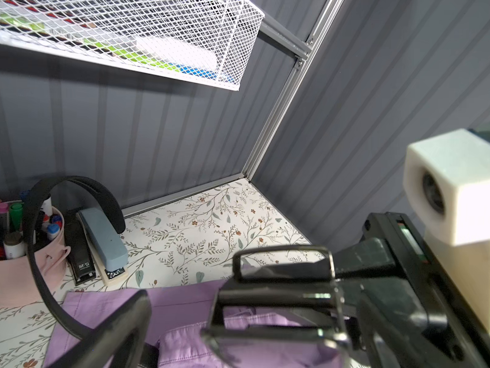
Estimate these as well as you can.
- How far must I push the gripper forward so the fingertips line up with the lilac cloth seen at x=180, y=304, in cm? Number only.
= 19.4
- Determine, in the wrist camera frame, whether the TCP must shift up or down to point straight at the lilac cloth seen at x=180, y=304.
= down
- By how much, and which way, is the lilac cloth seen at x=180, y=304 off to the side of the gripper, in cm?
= 13.9 left
